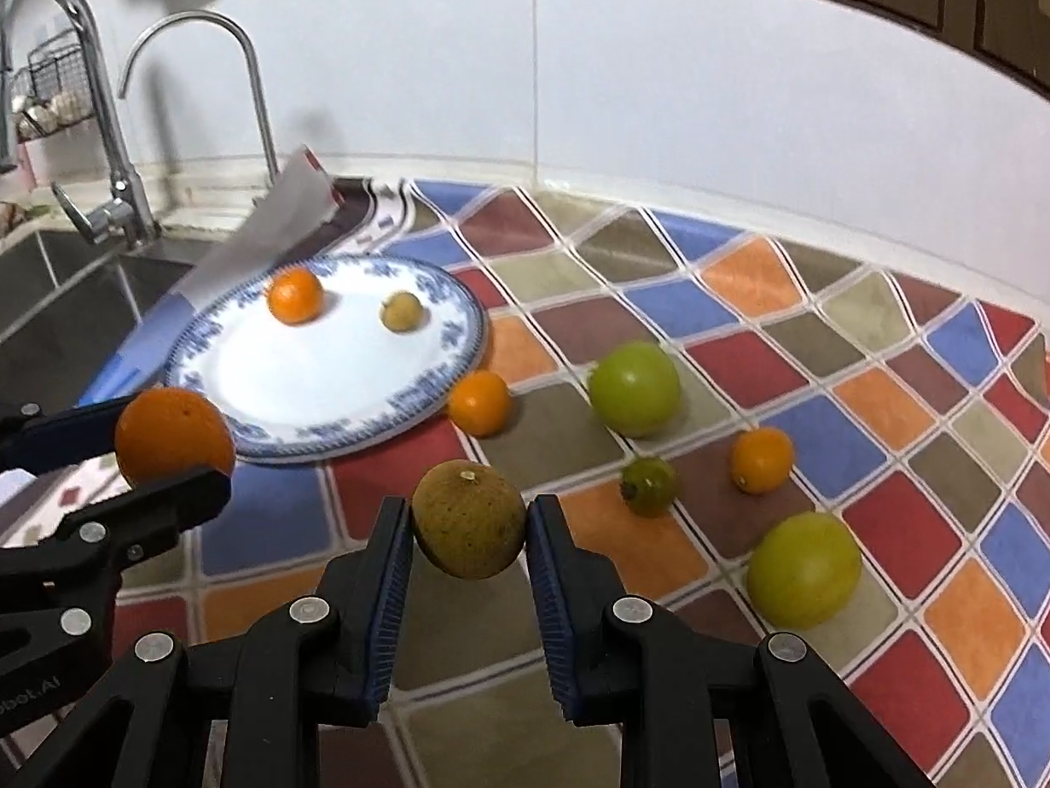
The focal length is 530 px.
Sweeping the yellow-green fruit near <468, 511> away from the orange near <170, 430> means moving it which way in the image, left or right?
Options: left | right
right
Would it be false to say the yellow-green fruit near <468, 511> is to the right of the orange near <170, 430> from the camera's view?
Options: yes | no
no
